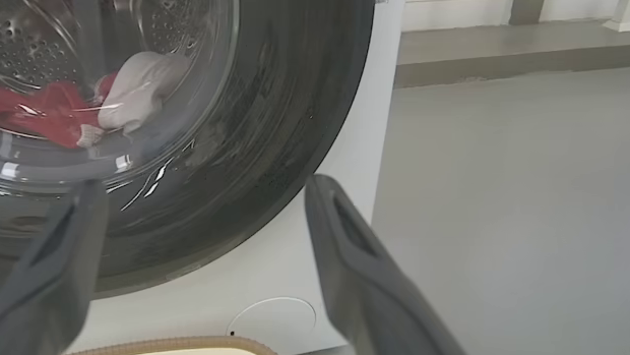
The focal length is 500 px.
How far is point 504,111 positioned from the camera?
1312mm

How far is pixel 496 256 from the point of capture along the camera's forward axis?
0.877 metres

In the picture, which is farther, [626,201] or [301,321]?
[626,201]

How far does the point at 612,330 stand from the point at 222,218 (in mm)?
632

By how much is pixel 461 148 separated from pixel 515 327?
1.549 ft

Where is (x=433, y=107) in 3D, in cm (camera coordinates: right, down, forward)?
(29.0, -17.7, 129.8)

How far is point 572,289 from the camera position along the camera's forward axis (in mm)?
844

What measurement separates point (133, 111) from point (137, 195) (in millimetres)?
79

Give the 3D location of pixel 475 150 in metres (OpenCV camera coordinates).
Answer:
(0.339, -0.062, 1.144)

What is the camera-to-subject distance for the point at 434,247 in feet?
2.865

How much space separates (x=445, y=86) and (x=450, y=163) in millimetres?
377

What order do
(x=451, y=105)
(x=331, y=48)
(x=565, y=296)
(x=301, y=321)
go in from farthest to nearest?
(x=451, y=105), (x=565, y=296), (x=301, y=321), (x=331, y=48)

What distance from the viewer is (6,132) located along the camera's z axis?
40.6 centimetres

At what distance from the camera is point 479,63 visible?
55.46 inches

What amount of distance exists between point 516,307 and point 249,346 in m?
0.453

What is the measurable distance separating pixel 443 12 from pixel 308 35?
1257mm

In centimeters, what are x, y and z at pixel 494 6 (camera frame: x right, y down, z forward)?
(52.8, -51.0, 154.4)

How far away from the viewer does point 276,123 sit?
415mm

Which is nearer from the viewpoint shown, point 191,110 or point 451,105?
point 191,110

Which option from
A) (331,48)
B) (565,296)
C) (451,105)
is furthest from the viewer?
(451,105)

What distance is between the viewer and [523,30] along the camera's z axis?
1572mm

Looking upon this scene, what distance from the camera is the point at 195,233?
43.4cm
